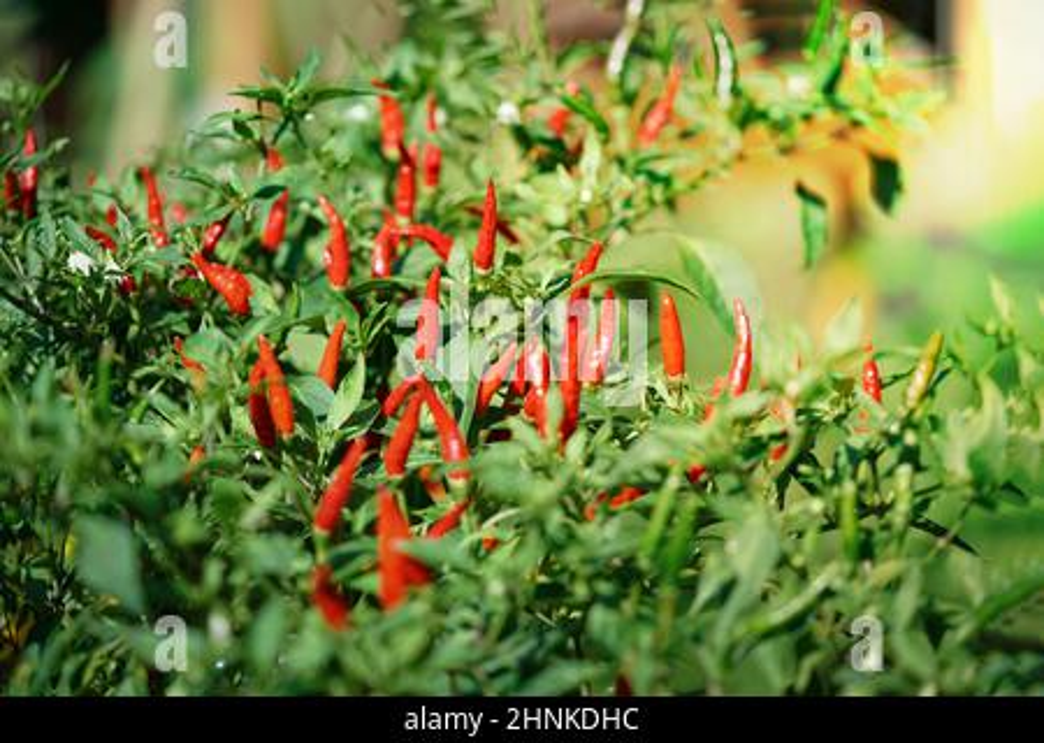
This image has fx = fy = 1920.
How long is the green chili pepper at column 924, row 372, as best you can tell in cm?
3.5 cm

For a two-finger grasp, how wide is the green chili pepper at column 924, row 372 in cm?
0.8 cm

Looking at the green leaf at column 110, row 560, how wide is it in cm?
2.2 cm

